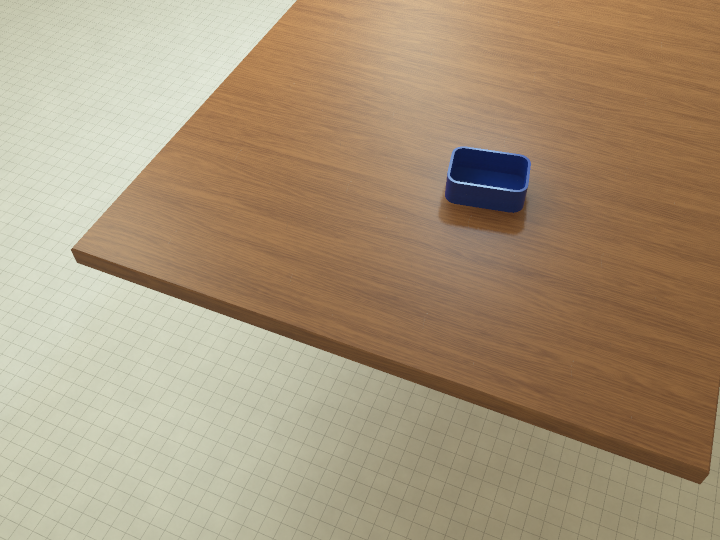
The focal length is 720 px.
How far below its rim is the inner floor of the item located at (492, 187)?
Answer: 35mm.
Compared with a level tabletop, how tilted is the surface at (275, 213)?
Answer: 0 degrees.
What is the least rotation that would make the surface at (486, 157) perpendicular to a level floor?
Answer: 0 degrees.
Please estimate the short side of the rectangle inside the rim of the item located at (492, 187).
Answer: 68mm.
